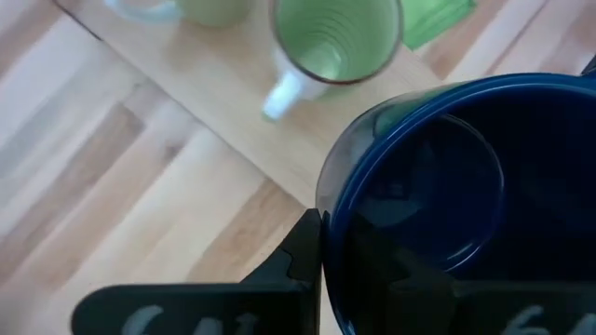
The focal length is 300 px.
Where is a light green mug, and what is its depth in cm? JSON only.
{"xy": [216, 13], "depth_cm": 25.7}
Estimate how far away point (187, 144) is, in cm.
32.7
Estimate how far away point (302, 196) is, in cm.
30.5
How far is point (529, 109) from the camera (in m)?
0.11
